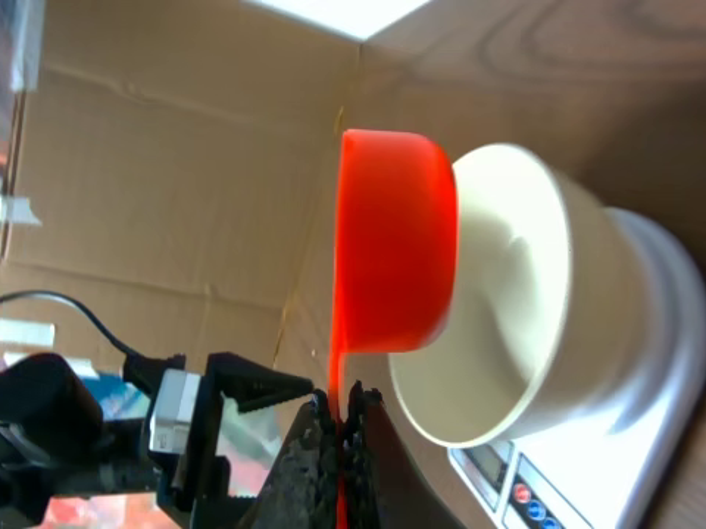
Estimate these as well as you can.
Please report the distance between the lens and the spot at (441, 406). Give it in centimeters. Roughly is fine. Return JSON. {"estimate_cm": 30}
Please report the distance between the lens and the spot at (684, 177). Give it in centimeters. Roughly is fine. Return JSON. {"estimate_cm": 27}
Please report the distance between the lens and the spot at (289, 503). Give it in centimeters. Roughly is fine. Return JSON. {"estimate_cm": 6}
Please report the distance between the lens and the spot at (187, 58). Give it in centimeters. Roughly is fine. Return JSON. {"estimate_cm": 90}
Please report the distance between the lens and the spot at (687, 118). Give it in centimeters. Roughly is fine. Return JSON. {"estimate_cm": 28}
